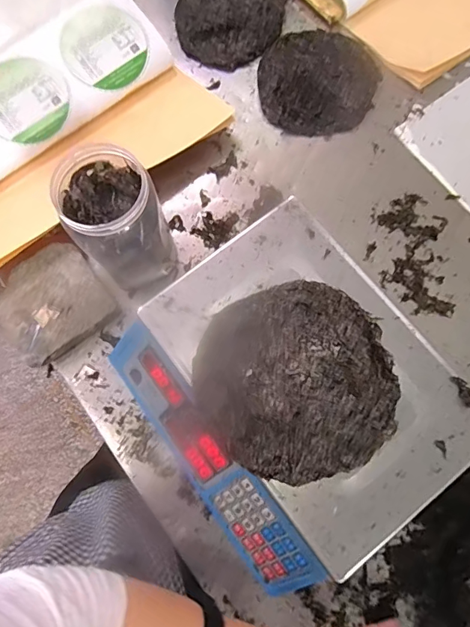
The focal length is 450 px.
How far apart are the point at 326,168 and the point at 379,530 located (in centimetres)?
54.3

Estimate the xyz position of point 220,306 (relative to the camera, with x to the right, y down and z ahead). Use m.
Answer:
(-0.016, -0.008, 0.489)

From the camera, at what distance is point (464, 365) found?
2.192 feet

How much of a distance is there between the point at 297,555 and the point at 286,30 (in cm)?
84.1

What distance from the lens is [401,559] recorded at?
61.1 cm

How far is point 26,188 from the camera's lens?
737mm

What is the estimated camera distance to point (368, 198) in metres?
0.727

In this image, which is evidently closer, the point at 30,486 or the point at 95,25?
the point at 95,25

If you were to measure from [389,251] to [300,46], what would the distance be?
1.342ft

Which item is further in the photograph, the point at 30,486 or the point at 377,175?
the point at 30,486

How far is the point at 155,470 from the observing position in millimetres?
636

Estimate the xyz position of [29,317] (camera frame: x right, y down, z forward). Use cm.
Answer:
(-30.1, 0.5, 64.6)

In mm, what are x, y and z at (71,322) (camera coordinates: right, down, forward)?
(-239, 13, 649)

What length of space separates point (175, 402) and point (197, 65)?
616 millimetres

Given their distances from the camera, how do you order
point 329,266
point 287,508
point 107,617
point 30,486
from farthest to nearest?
1. point 30,486
2. point 329,266
3. point 287,508
4. point 107,617

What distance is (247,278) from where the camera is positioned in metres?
0.497

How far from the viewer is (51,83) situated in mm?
711

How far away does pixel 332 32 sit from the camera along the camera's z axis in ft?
2.629

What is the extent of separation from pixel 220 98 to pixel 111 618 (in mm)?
751

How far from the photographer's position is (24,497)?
49.92 inches

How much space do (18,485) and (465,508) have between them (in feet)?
3.796

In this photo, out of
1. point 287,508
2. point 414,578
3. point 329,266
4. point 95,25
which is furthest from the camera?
point 95,25

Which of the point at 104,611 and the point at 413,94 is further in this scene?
the point at 413,94
